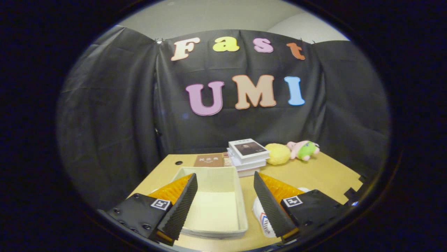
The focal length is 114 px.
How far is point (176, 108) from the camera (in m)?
0.937
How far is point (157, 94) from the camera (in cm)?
89.2
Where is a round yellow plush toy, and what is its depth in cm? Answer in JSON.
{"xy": [278, 154], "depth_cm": 58.7}
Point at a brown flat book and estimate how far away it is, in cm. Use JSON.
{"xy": [208, 161], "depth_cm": 66.7}
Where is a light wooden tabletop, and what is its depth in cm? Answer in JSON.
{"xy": [314, 175], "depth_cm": 42.2}
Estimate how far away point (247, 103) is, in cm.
93.4
